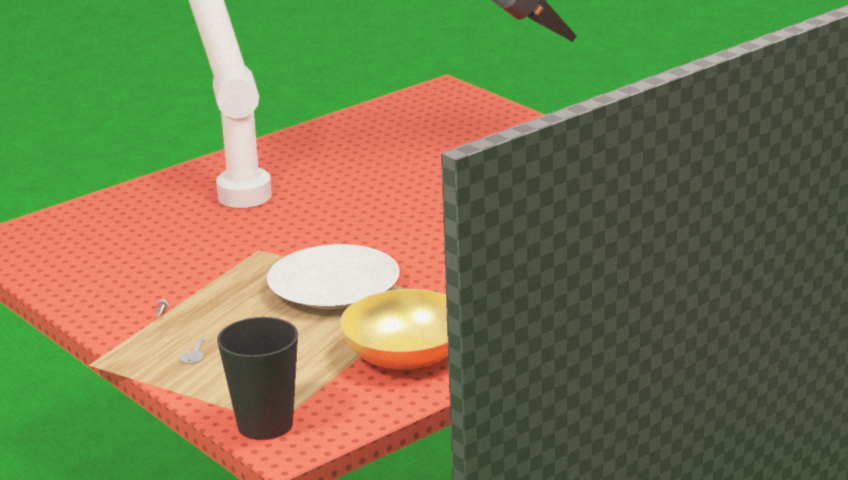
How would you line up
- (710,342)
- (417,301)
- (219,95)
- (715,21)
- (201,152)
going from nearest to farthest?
(710,342) → (417,301) → (219,95) → (201,152) → (715,21)

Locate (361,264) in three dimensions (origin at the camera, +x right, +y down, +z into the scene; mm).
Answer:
(-80, 32, 2399)

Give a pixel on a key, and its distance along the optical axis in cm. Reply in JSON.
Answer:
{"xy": [193, 354], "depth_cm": 222.1}

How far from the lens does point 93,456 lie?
10.486ft

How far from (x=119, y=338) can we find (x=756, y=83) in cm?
90.6

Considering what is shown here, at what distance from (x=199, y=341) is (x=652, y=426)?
66.7 cm

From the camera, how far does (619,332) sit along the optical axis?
1.724 m

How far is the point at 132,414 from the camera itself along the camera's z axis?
3315mm

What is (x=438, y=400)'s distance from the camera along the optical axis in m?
2.113

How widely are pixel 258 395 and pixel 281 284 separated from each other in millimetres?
351

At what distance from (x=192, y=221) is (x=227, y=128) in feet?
0.447

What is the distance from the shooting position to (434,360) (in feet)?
7.038

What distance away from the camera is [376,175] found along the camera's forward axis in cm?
267.2

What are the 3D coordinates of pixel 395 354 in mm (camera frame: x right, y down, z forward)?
(-32, 130, 2123)

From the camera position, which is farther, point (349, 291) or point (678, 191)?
point (349, 291)

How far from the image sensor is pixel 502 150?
1547mm

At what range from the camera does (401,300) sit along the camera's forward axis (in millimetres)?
2256

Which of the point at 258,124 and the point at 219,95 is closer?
the point at 219,95

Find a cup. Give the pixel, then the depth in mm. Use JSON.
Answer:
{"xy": [260, 374], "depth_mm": 2002}
